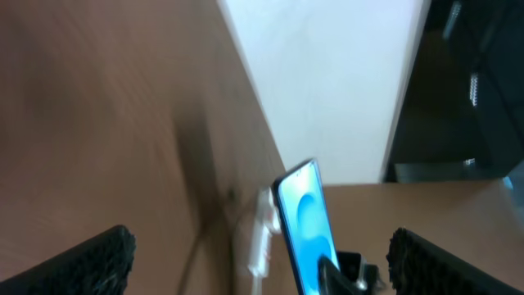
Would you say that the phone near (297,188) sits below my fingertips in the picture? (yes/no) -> no
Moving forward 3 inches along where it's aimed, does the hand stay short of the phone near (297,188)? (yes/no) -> yes
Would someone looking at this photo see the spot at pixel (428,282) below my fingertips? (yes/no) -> yes
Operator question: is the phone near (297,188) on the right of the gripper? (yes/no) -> yes
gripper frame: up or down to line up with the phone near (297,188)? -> down
